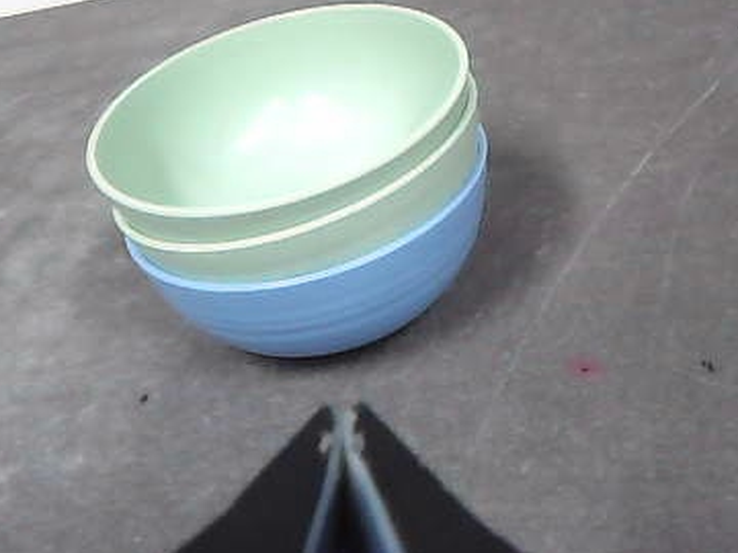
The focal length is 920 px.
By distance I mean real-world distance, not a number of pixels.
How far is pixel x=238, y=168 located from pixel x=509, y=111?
Roughly 151 millimetres in a straight line.

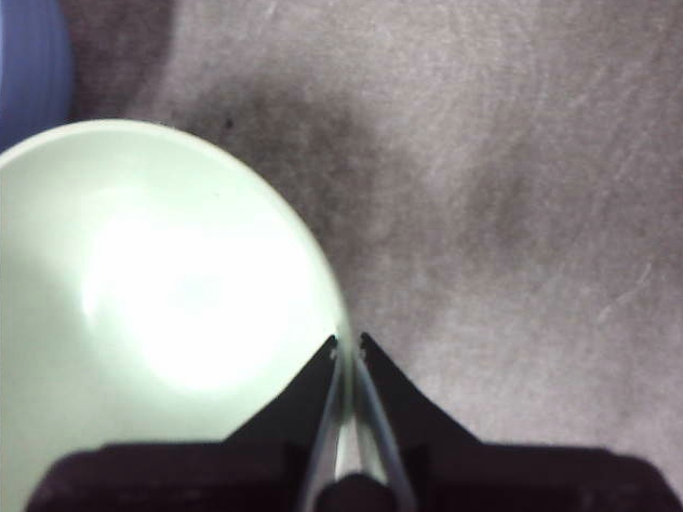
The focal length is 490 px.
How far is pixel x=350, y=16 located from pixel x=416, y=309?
Roughly 106 millimetres in a straight line.

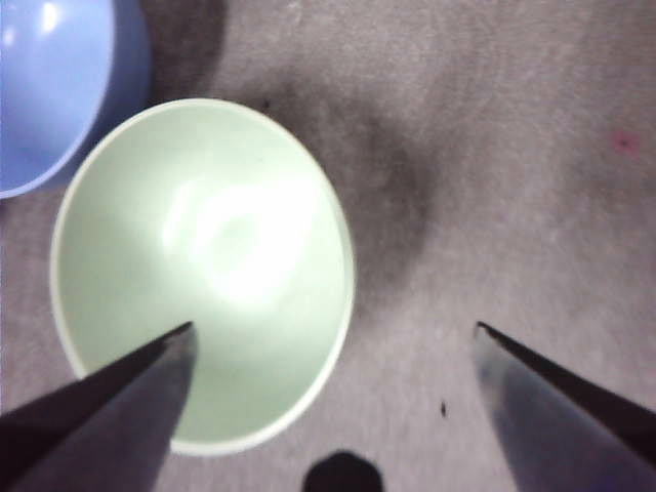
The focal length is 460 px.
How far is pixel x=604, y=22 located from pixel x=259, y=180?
Roughly 161 millimetres in a straight line.

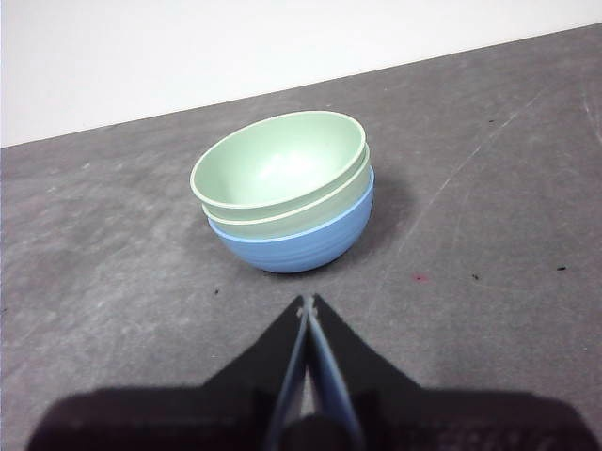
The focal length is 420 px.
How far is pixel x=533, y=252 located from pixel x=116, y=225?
Roughly 420 millimetres in a straight line.

